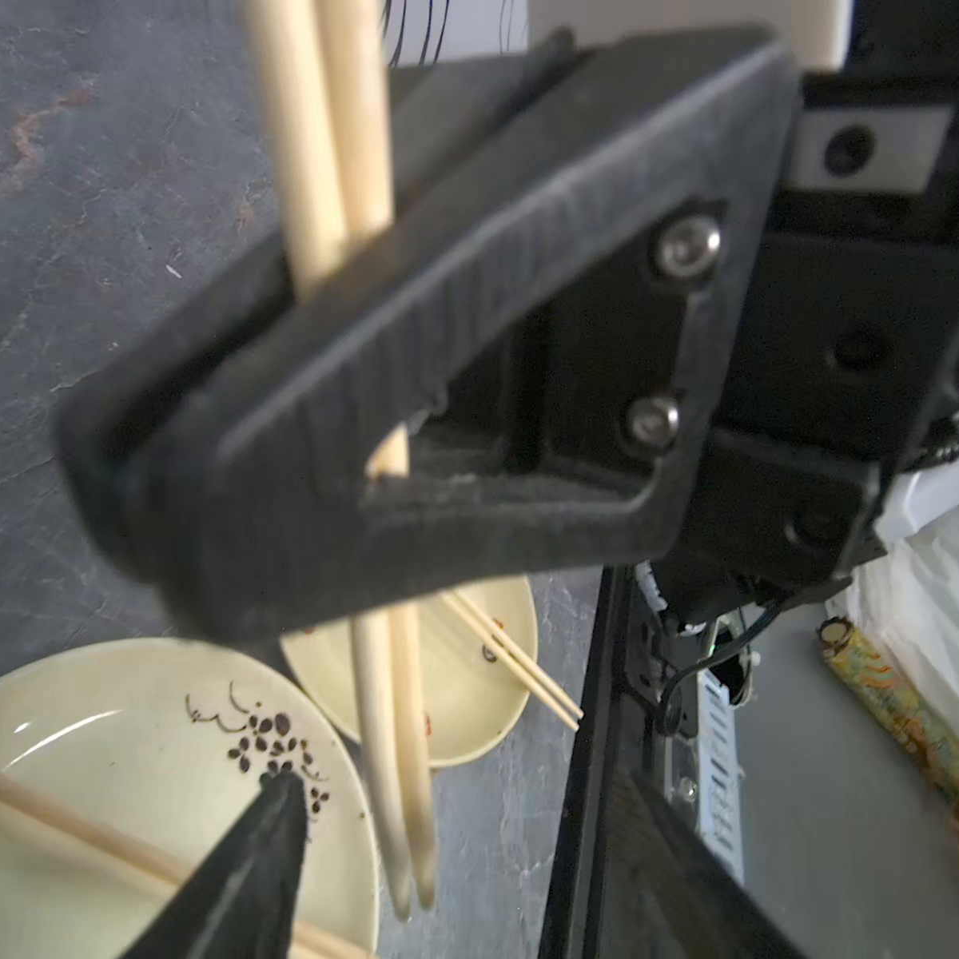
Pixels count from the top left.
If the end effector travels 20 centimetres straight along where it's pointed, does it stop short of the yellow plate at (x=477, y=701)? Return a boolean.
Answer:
False
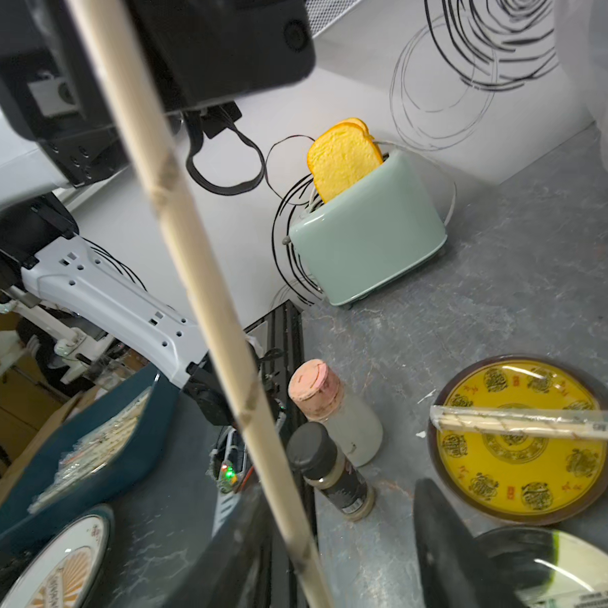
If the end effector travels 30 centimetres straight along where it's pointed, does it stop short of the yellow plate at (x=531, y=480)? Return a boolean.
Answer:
False
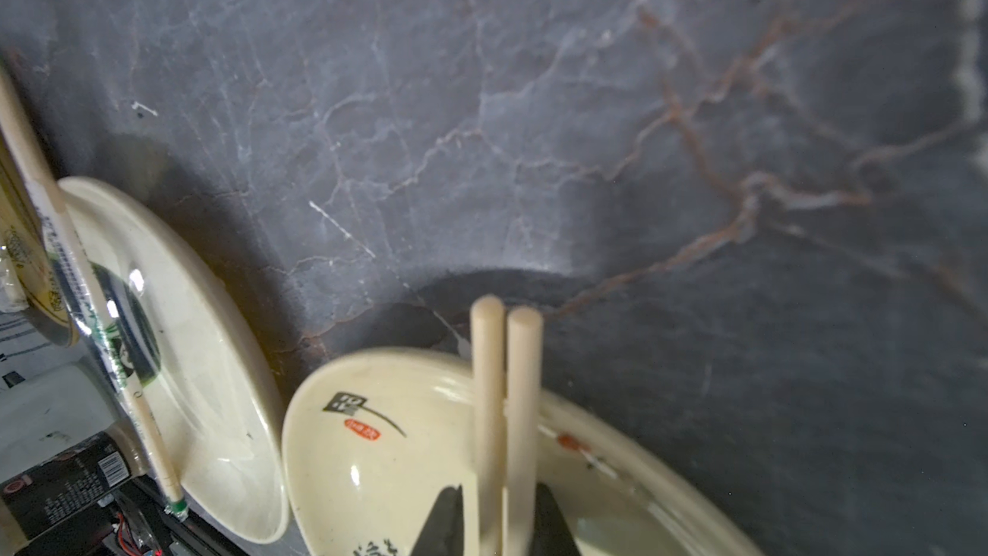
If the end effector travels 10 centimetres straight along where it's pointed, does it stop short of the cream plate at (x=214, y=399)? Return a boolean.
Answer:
False
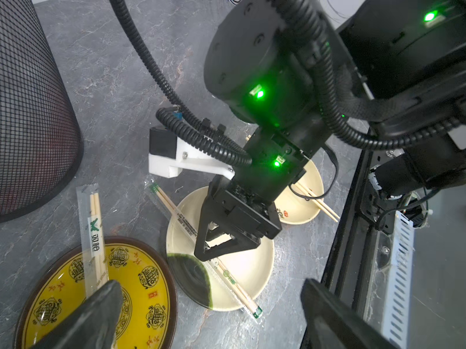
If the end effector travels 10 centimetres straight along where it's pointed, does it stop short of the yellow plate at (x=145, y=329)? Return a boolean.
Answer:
False
